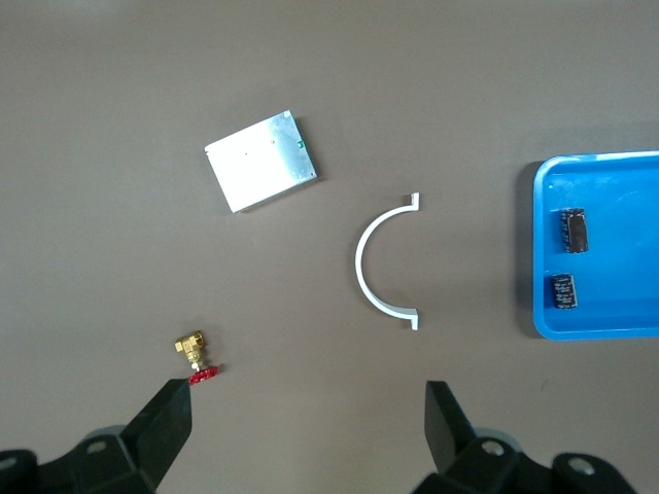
Give me the range from the camera to the spot at (220, 104). A rough figure will do. Reply in plain English. Answer: From the viewpoint of this photo, the spot at (220, 104) is 580 millimeters away.
What's the range from the camera to the spot at (442, 285)? A rough figure will do. Reply in plain English. Answer: As far as I can tell, the spot at (442, 285) is 601 millimeters from the camera.
i need the depth for the spot at (497, 18)
A rough figure will do. Reply in plain English. Answer: The camera sees the spot at (497, 18) at a depth of 556 millimeters.
Estimate the true distance between the spot at (497, 18) and the spot at (220, 104). A rough figure will do. Reply in plain English. Answer: Measured in 3D, the distance from the spot at (497, 18) to the spot at (220, 104) is 412 millimeters.
What's the straight distance from the spot at (544, 110) over to the spot at (612, 73)? A rough figure will do. Reply in plain English. Answer: Taking depth into account, the spot at (544, 110) and the spot at (612, 73) are 105 millimeters apart.
What's the camera's distance to the spot at (400, 224)? A rough figure will do. Reply in plain English. Answer: The distance between the lens and the spot at (400, 224) is 592 millimeters.
